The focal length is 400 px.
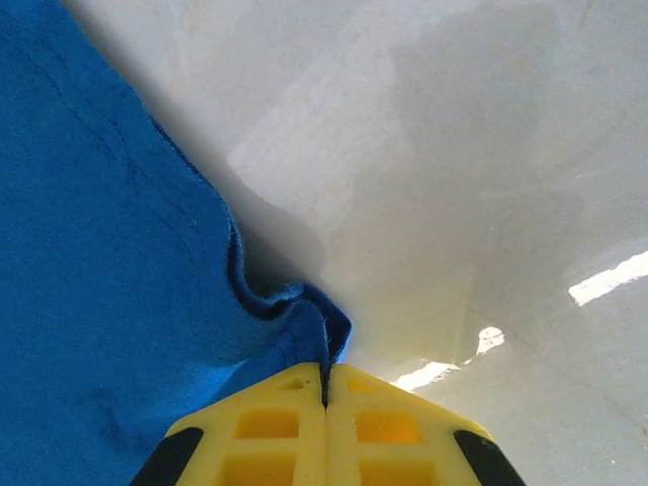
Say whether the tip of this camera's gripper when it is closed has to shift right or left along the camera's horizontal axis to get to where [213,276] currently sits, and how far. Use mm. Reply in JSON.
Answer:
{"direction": "left", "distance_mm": 30}

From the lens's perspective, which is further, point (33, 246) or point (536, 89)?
point (33, 246)

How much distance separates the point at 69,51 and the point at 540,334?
0.421ft

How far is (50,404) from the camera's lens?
0.491 ft

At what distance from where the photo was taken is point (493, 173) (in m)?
0.079

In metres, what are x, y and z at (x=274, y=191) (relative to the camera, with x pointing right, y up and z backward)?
(-0.011, 0.012, -0.094)

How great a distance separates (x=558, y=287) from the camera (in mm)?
83

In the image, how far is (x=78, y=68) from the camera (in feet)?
0.316

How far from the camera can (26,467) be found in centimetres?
16.5

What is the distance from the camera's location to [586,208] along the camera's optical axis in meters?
0.076

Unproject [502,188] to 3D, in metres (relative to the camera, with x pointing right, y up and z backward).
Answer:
(0.036, 0.011, -0.079)

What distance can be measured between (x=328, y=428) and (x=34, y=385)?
0.459 ft

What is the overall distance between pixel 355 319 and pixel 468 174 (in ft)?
0.144

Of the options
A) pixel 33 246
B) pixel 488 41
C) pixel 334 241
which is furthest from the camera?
pixel 33 246

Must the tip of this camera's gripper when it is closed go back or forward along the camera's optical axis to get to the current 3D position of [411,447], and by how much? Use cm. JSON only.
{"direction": "back", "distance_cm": 3.5}

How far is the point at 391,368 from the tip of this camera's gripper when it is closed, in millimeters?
18

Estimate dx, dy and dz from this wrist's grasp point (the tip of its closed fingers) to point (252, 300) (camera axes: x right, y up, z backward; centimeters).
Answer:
(-1.9, 1.9, -0.8)

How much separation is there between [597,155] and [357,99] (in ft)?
0.151

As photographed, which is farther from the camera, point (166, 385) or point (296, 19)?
point (166, 385)

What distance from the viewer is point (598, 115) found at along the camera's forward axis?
0.070 metres

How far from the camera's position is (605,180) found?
73 millimetres

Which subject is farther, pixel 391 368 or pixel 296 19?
pixel 391 368

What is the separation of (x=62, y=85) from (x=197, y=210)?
0.153 feet

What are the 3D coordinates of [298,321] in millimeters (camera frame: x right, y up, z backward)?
(-6, -20, -102)

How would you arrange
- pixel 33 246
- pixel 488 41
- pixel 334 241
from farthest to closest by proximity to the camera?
pixel 33 246, pixel 334 241, pixel 488 41

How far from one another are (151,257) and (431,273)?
0.250 feet

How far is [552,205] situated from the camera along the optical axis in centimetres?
7.7
